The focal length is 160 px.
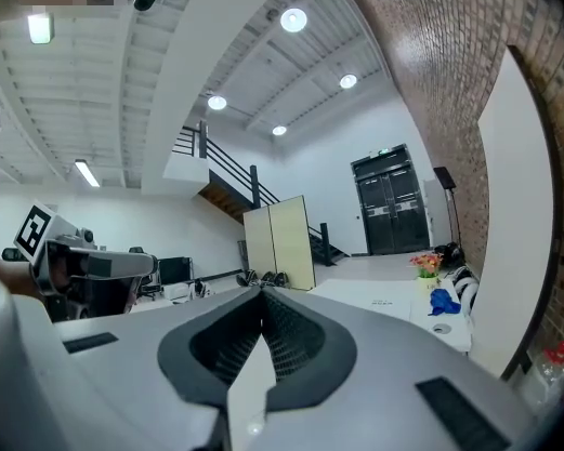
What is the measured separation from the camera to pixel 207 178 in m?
3.383

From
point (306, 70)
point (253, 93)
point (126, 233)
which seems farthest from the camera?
point (253, 93)

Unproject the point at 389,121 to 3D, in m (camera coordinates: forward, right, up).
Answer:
(4.331, 3.671, 3.323)

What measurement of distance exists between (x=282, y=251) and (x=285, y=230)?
1.458ft

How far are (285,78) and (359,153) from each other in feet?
11.792

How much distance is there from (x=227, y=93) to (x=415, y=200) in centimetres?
695.6

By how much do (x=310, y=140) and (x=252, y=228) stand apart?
15.621 ft

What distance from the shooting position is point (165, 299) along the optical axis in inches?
108.08

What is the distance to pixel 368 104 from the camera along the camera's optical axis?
181.32 inches

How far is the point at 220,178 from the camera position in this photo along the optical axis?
3942mm

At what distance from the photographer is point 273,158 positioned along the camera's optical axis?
6.917m

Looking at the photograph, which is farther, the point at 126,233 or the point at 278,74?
the point at 278,74

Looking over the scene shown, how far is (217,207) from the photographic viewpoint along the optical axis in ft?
16.181

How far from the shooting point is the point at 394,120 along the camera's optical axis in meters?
4.215

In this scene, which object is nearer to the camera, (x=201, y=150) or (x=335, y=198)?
(x=201, y=150)

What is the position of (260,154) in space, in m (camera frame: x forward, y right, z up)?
(6.334, -0.870, 2.983)

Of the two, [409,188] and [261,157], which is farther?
[261,157]

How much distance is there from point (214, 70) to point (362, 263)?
7.196 metres

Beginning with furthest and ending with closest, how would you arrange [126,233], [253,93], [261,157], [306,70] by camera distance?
[261,157] → [253,93] → [306,70] → [126,233]

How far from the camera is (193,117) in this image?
4.346 meters

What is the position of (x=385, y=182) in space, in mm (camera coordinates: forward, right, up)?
(4794, 3415, 1332)

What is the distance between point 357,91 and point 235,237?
6916mm

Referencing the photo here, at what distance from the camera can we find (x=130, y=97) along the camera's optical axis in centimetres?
108.6
